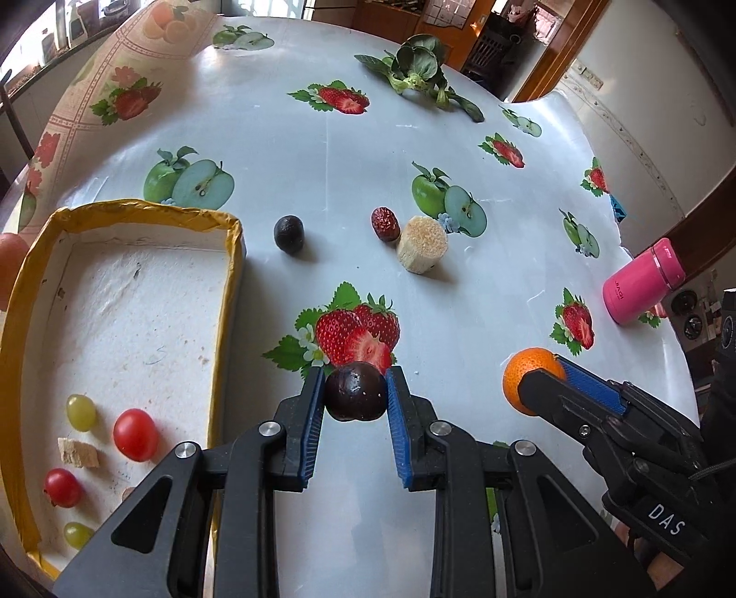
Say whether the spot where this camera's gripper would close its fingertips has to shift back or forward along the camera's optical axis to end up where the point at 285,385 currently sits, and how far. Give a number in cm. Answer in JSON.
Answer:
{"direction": "forward", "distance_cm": 4.0}

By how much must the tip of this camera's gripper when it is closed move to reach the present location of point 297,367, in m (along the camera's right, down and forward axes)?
(-0.036, 0.008, 0.047)

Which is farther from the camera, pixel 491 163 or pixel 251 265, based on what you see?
pixel 491 163

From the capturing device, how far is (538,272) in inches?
10.33

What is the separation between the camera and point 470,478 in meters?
0.06

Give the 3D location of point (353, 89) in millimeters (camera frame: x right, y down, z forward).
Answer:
(-1, -259, 276)

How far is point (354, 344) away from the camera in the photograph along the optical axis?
0.19 meters

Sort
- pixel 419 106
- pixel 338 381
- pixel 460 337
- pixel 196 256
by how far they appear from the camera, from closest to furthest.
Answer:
pixel 338 381, pixel 196 256, pixel 460 337, pixel 419 106

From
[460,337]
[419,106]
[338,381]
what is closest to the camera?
[338,381]

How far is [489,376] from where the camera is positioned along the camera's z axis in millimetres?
202

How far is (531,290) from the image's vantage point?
250 mm

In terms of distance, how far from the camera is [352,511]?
143 mm

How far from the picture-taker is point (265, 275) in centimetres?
19.7

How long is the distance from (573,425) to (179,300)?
234 mm

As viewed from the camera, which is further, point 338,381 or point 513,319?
point 513,319

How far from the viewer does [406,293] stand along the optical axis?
219 mm

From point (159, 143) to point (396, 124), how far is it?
257 mm

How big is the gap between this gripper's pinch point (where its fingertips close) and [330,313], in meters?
0.07

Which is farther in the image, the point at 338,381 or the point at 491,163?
the point at 491,163

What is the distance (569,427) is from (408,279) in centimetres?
16.3

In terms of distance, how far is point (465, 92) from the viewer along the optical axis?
0.36m

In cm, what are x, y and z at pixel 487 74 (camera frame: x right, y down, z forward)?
(129.9, -221.8, 187.6)

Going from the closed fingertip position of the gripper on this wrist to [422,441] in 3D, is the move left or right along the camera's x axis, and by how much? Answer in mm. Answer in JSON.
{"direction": "right", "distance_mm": 20}

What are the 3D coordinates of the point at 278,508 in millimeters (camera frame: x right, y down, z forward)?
(-46, 127, 135)

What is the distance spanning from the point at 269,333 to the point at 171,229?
0.351 ft

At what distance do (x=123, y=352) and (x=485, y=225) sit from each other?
0.34m

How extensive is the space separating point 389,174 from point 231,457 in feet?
0.85
